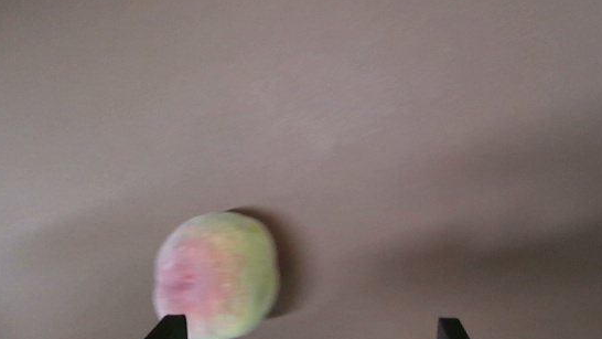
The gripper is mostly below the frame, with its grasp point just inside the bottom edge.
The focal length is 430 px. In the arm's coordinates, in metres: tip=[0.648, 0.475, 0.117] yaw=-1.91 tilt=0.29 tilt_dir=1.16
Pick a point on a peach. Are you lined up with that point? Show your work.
Peach: pixel (217, 275)
Going straight down, the gripper lands at: (377, 247)
Gap right in the image ≈ -0.079 m
Gap up in the image ≈ -0.005 m
Image right, in the arm's axes = (cos(yaw), sin(yaw)) = (cos(-1.91), sin(-1.91)) = (-0.333, -0.943)
Image up, in the arm's axes = (-sin(yaw), cos(yaw)) = (0.943, -0.333)
Move = gap right · image right + gap up · image up = -0.079 · (-0.333, -0.943) + (-0.005) · (0.943, -0.333) = (0.022, 0.076) m
Target = tip + move = (0.648, 0.475) + (0.022, 0.076) = (0.670, 0.551) m
Length of the move = √(0.022² + 0.076²) = 0.079 m
Lined up (within 0.02 m)? 0.079 ≥ 0.02, so no
